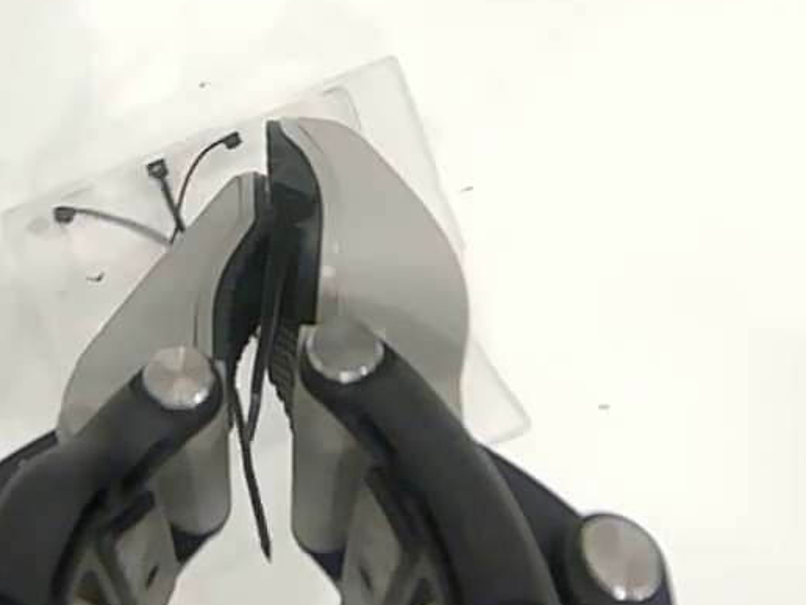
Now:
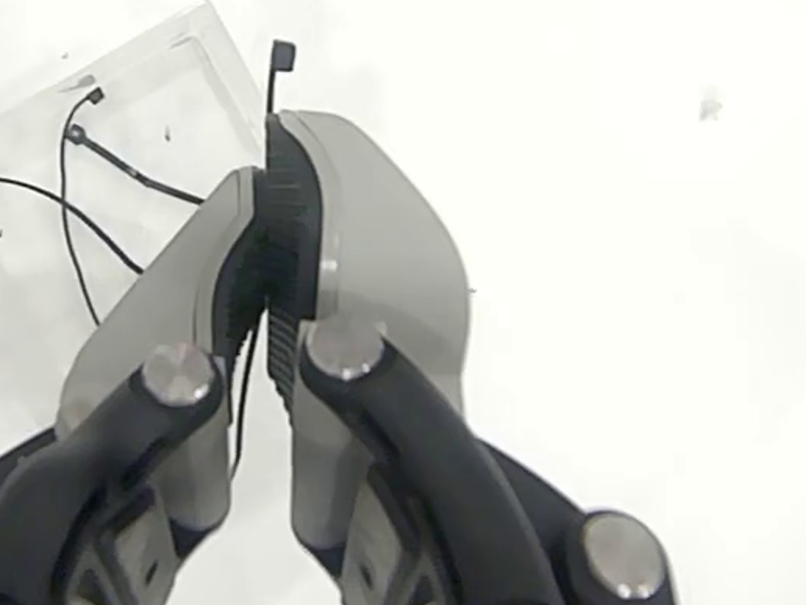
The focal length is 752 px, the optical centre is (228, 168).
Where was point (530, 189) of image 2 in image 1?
[683, 306]
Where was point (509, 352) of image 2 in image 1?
[633, 481]
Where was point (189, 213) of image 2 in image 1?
hidden
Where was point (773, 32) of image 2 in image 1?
out of view
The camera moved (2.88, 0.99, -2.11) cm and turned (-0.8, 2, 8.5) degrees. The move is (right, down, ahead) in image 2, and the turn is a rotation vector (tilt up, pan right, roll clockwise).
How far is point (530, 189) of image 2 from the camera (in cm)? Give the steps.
Same point in image 1: (683, 306)
Lens distortion: small
With the camera's turn undone = (683, 306) rotated by (0.8, -2, -8.5) degrees = (661, 227)
Shift in x = 661 − 530 = 131 px
Pixels from centre = 661 − 228 = 433 px
Depth = (focal length × move right − pixels from centre × move ahead) ÷ shift = (752 × 2.88 − 433 × (-2.11)) ÷ 131 = (2165.76 − (-913.63)) ÷ 131 = 3079.39 ÷ 131 = 23.5 cm
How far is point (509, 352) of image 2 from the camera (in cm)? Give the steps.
Same point in image 1: (633, 481)
Lens distortion: too large to triangulate
Depth ≈ 22.6 cm
